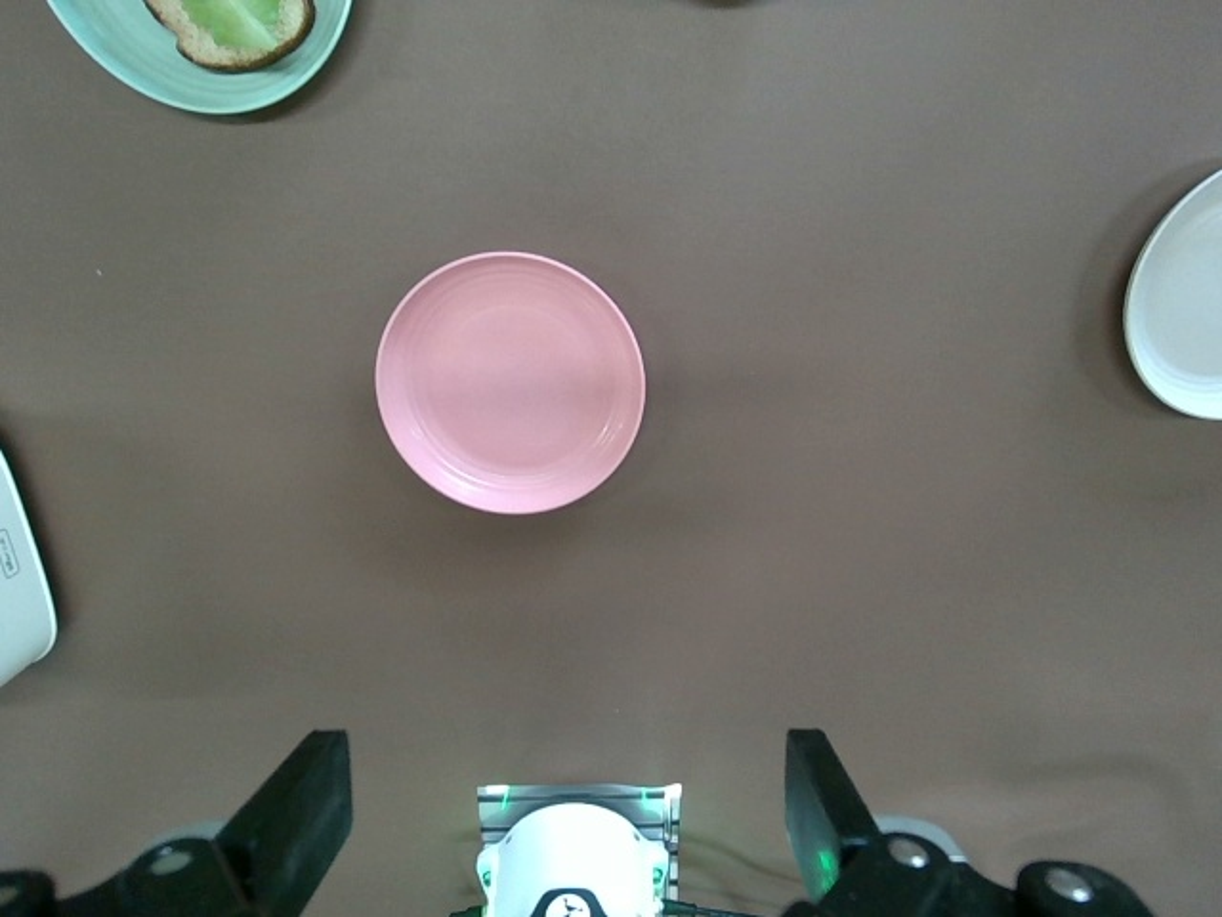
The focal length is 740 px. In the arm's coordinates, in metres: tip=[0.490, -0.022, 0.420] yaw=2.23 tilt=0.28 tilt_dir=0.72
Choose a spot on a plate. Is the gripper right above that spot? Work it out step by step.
Plate: at (510, 371)
Where the gripper would land: (591, 345)
Offset right in the image ≈ -0.063 m
Offset up in the image ≈ -0.019 m
Image right, in the arm's axes = (cos(yaw), sin(yaw)) = (cos(2.23), sin(2.23)) = (-0.612, 0.790)
Image up, in the arm's axes = (-sin(yaw), cos(yaw)) = (-0.790, -0.612)
Move = offset right * image right + offset up * image up = -0.063 * (-0.612, 0.790) + (-0.019) * (-0.790, -0.612) = (0.054, -0.038) m
Target = tip + move = (0.490, -0.022) + (0.054, -0.038) = (0.544, -0.060) m
Distance to move = sqrt(0.054^2 + (-0.038)^2) = 0.066 m
Lined up (within 0.02 m)? 0.066 >= 0.02, so no
